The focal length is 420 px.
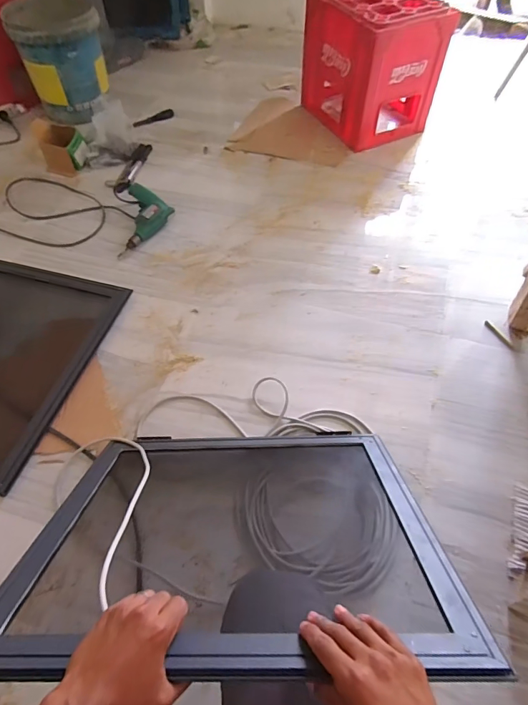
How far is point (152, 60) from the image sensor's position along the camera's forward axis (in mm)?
2174

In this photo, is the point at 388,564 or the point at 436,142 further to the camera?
the point at 436,142

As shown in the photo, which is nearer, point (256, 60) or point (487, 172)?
point (487, 172)

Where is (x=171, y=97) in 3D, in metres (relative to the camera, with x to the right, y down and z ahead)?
(-0.423, -1.156, 1.907)

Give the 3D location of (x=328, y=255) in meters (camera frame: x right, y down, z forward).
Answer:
(0.188, -0.287, 1.243)

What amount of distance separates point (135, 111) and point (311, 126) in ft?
2.509

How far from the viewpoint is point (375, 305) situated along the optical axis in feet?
3.627

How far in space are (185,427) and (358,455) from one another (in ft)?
1.240

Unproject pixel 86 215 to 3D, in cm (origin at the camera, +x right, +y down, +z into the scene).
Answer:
(-59.8, -45.8, 139.3)

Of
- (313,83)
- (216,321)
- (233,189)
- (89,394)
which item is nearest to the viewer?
(89,394)

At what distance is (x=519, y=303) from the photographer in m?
1.001

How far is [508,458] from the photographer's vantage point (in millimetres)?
870

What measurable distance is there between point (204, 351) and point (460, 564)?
0.701m

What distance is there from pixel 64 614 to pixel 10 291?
84.9cm

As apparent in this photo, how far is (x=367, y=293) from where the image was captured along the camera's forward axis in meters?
1.130

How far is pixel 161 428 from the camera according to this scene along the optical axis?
0.926 meters

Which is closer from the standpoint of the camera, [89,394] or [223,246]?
[89,394]

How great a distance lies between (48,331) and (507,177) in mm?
1539

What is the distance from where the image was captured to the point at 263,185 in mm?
1457

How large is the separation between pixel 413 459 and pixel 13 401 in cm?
90.5

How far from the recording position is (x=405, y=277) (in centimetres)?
117.0

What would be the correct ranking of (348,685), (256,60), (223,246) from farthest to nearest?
(256,60)
(223,246)
(348,685)

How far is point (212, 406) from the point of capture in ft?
3.138
